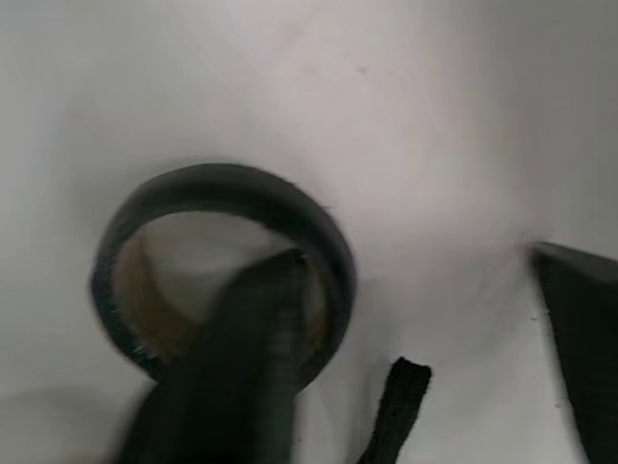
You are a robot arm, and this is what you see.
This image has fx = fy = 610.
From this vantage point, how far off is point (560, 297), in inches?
3.2 inches
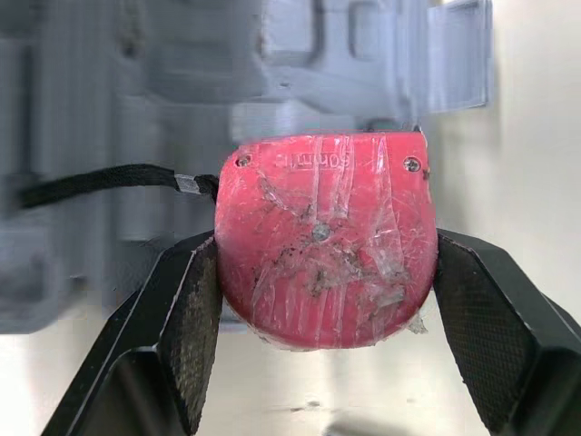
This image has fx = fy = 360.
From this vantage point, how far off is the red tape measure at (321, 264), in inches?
3.3 inches
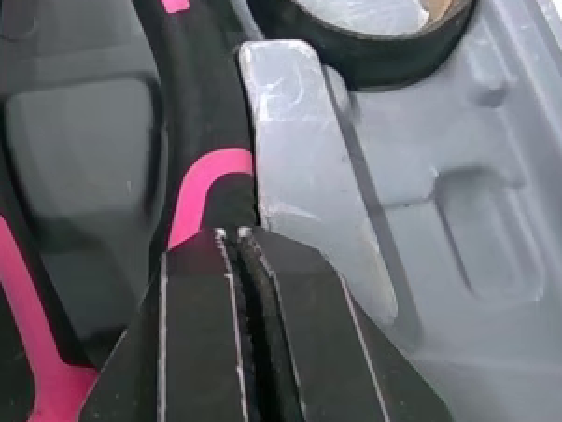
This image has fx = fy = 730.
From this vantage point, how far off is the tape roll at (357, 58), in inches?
5.1 inches
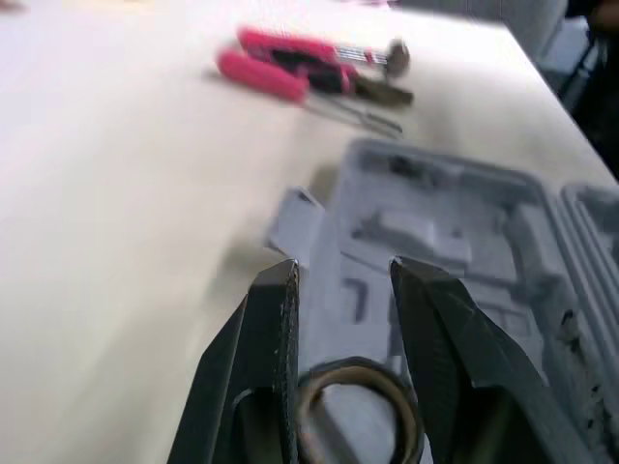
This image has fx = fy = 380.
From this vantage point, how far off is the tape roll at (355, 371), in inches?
5.3 inches
